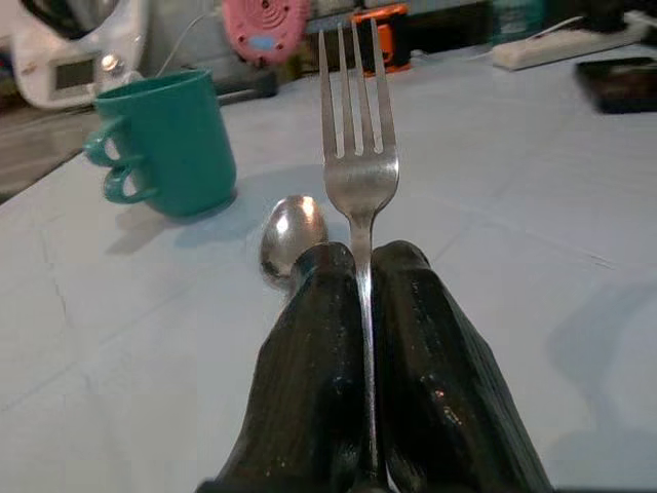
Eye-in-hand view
### quick q: the surface at (236, 194) farther from cam than the silver metal fork at (355, 157)? Return a boolean.
true

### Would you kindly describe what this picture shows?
A gripper with dark fingers holds a metal fork upright above a pale tabletop, with a spoon, a green mug and assorted items behind it.

### What's the depth to the surface at (49, 473) (mm)? A rough figure will do.
I'd estimate 144 millimeters.

### From this vantage point, how far off is the surface at (603, 112) (mm)? A rough figure will do.
Somewhere near 327 millimeters.

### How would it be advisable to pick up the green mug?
Grasp it by its handle, keeping it upright.

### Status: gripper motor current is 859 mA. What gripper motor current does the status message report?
The reported gripper motor current is 859 mA.

### Quick one: depth of the surface at (117, 33) (mm)? A rough figure will do.
786 millimeters.

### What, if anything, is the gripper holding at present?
A metal fork.

